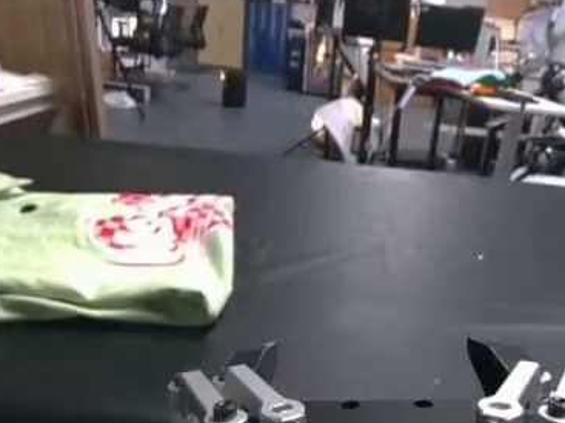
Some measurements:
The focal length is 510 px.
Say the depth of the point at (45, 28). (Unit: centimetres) About 162.7 centimetres.
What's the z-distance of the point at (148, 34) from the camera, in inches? About 243.9 inches.
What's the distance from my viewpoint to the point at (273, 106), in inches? About 217.7 inches.
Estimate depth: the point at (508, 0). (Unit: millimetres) About 6194 millimetres.
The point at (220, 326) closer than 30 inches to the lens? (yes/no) Yes.
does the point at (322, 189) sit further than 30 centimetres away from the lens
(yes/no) Yes.
